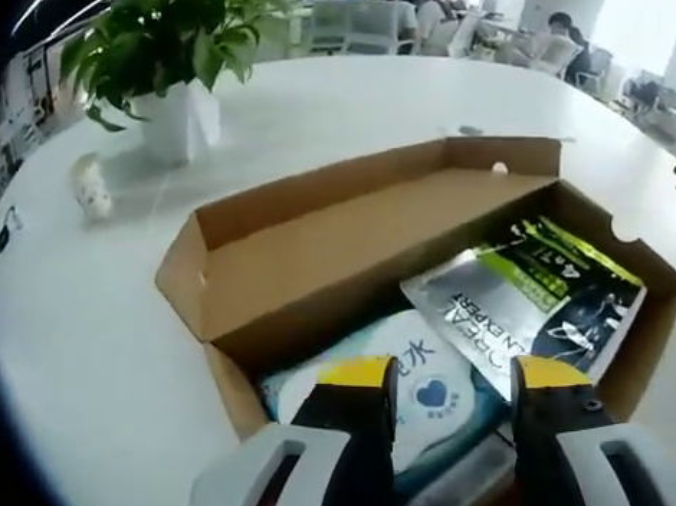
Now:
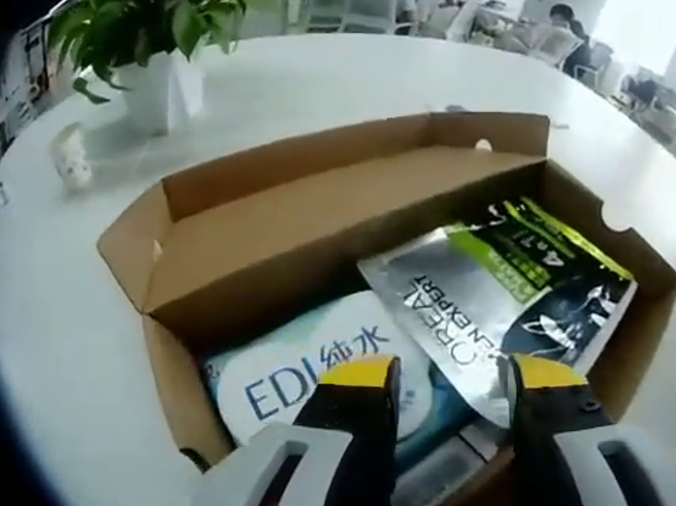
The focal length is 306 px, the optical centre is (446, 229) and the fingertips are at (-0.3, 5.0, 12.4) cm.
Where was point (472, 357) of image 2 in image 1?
[505, 361]
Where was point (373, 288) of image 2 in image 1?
[416, 306]
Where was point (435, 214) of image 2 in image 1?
[464, 238]
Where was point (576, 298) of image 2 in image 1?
[592, 305]
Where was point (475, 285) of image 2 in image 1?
[502, 298]
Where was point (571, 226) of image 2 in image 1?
[584, 240]
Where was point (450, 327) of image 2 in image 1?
[487, 336]
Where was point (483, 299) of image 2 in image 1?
[511, 311]
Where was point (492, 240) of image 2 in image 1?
[516, 258]
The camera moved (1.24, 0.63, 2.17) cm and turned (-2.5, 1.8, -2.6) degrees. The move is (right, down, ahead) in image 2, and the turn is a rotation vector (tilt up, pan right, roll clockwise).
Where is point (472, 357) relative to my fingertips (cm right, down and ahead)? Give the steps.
In image 1: (505, 361)
Lens distortion: too large to triangulate
Depth ≈ 13.3 cm
Right of the camera ≈ 1.2 cm
Down from the camera ≈ 6.0 cm
From the fingertips = (right, down, depth) − fingertips = (1.2, 6.0, 13.3) − (-0.3, 5.0, 12.4) = (1.5, 1.0, 0.9) cm
Between the fingers? maybe
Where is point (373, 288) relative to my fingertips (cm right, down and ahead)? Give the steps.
In image 1: (416, 306)
Lens distortion: small
Corrected for the turn = (416, 306) rotated by (2.5, -1.8, 2.6) degrees = (403, 291)
Disparity in x = 403 − 373 = 30 px
Pixels from centre = 403 − 446 = -43 px
Depth = (focal length × move right − pixels from centre × move ahead) / disparity = (306 × 1.24 − (-43) × 2.17) / 30 = (379.44 − (-93.31)) / 30 = 472.75 / 30 = 15.8 cm
Right of the camera ≈ -3.9 cm
Down from the camera ≈ 3.1 cm
From the fingertips = (right, down, depth) − fingertips = (-3.9, 3.1, 15.8) − (-0.3, 5.0, 12.4) = (-3.6, -1.9, 3.4) cm
Between the fingers? no
